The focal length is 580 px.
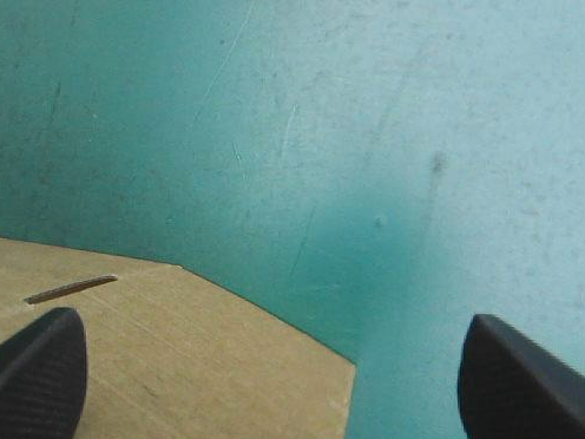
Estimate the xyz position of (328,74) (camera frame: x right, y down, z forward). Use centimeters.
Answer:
(1.7, -6.9, 27.6)

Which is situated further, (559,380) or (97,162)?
(97,162)

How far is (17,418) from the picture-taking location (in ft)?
0.302

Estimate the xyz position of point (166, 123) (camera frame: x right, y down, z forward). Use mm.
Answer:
(-63, -48, 288)

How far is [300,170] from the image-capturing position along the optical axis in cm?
28.1

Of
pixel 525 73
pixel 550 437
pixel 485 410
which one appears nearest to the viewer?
pixel 550 437

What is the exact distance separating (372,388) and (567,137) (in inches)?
5.71

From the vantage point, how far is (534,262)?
269mm

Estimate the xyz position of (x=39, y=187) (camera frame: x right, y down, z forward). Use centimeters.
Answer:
(-13.2, -1.7, 29.9)

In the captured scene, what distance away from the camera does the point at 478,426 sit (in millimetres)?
116

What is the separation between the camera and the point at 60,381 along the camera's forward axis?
108 millimetres

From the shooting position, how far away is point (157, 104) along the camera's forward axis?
288 mm

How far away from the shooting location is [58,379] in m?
0.106

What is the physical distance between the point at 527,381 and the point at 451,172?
0.184 metres

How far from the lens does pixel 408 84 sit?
0.891 feet

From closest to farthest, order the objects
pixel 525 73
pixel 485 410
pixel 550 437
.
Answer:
pixel 550 437, pixel 485 410, pixel 525 73

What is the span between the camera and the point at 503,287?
0.892 ft

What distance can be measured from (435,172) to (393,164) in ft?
0.064

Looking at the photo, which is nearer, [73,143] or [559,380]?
[559,380]

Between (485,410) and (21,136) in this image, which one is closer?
(485,410)

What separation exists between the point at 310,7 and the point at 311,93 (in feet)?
0.133

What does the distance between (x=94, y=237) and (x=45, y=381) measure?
205 mm

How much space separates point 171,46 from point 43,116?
77 mm
